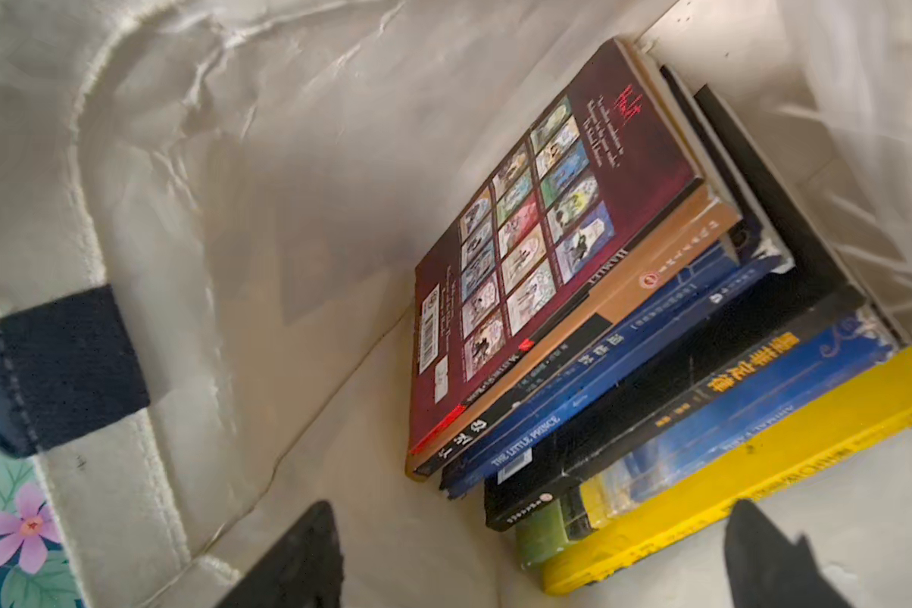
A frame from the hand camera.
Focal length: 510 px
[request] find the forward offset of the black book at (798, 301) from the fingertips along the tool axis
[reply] 3.9 inches
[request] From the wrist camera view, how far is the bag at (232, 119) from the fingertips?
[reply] 6.0 inches
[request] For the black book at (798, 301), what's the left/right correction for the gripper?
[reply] 4.2 inches to the right
